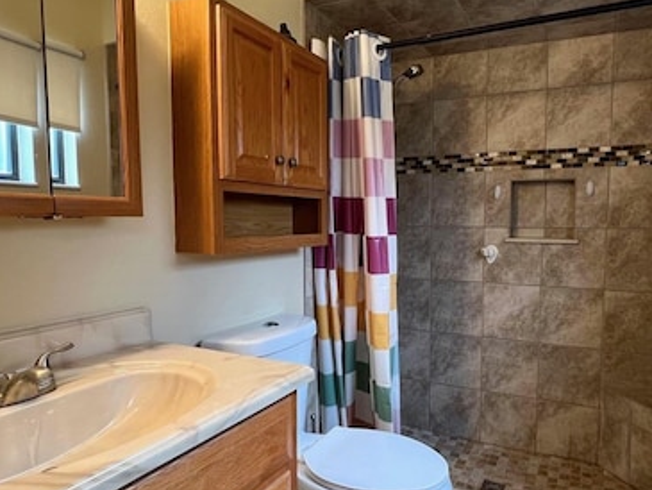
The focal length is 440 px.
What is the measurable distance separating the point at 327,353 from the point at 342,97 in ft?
3.46

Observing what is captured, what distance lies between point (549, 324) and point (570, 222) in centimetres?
53

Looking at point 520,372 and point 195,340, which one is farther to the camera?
point 520,372

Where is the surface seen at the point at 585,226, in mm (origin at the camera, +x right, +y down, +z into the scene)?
(1272, -90, 1970)

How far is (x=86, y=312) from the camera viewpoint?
1.21 m

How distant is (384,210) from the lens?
177 cm

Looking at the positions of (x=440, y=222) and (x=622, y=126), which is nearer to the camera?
(x=622, y=126)

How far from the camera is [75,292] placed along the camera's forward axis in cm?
118

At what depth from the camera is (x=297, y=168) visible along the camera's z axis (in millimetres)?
1600

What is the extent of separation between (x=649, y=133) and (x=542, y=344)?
112 cm

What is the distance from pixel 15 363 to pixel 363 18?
1.83 meters

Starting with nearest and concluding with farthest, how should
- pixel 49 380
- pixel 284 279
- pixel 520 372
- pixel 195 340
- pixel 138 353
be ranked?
1. pixel 49 380
2. pixel 138 353
3. pixel 195 340
4. pixel 284 279
5. pixel 520 372

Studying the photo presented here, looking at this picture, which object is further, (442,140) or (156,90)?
(442,140)

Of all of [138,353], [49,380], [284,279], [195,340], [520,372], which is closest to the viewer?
[49,380]

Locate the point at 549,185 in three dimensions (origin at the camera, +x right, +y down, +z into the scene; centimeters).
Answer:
(115, -30, 210)

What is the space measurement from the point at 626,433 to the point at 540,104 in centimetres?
162

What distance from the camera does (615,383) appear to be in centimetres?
189

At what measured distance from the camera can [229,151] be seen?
1.35m

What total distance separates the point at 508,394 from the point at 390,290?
100cm

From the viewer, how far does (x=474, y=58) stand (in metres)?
2.22

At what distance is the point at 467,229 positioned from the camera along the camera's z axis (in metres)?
2.28

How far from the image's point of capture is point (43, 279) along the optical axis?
113 centimetres

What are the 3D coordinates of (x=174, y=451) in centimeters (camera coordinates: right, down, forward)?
(-23, 33, 74)
